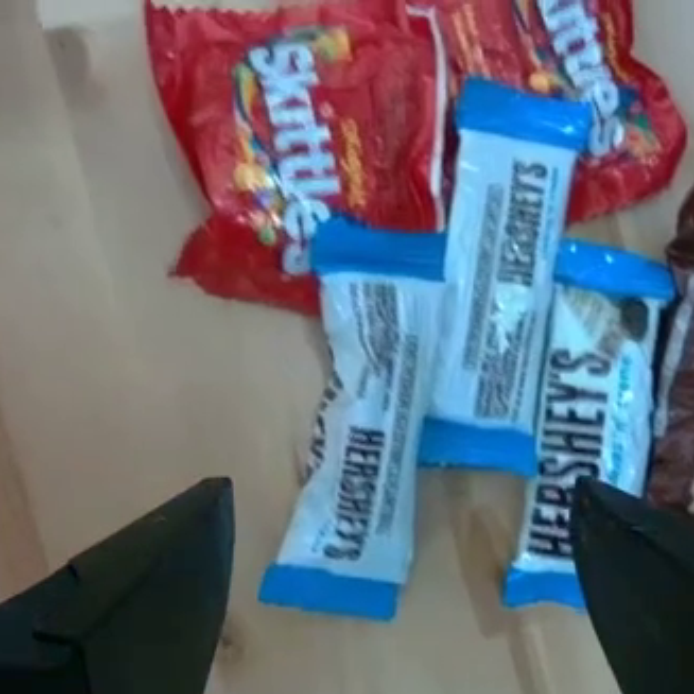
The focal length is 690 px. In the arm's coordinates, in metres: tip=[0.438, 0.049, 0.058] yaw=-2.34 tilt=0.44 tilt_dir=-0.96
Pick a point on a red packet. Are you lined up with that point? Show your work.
Red packet: pixel (302, 85)
Going straight down, the gripper lands at: (371, 491)
Gap right in the image: about -0.015 m
Gap up in the image: about 0.094 m
Image right, in the arm's axes = (cos(yaw), sin(yaw)) = (cos(-2.34), sin(-2.34)) = (-0.696, -0.718)
Image up, in the arm's axes = (-sin(yaw), cos(yaw)) = (0.718, -0.696)
Move = gap right * image right + gap up * image up = -0.015 * (-0.696, -0.718) + 0.094 * (0.718, -0.696) = (0.078, -0.055) m
Target = tip + move = (0.438, 0.049) + (0.078, -0.055) = (0.516, -0.006) m
Length of the move = sqrt(0.078^2 + (-0.055)^2) = 0.095 m
Lined up (within 0.02 m)? 0.095 >= 0.02, so no
